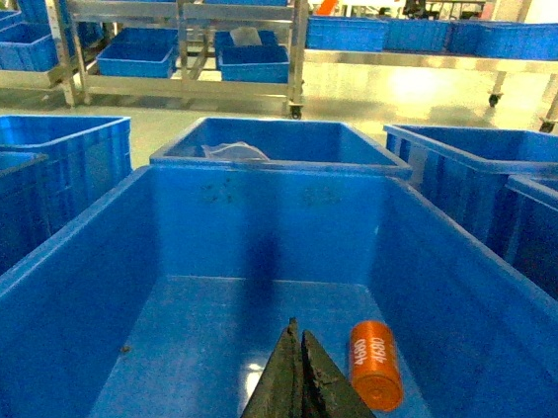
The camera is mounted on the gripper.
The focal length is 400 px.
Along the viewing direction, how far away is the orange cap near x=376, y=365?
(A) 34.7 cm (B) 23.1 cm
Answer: A
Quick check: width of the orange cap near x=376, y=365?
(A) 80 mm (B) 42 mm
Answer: B
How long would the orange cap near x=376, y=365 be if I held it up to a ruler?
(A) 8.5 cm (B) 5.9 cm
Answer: A
